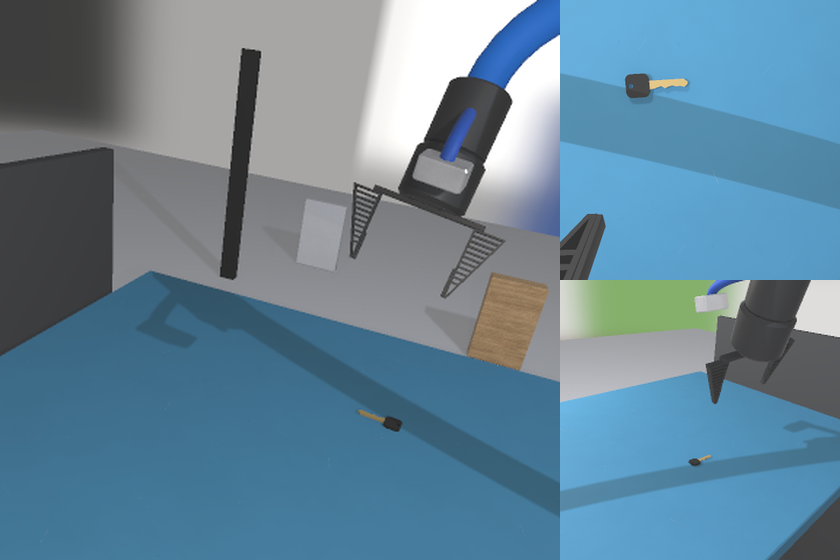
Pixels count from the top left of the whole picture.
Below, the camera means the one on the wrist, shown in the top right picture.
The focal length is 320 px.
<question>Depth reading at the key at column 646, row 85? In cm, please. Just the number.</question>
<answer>25.8</answer>
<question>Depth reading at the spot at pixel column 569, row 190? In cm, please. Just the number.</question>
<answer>26.8</answer>
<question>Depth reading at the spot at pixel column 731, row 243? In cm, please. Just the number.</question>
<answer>29.5</answer>
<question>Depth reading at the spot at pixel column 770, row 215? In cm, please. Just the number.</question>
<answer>29.5</answer>
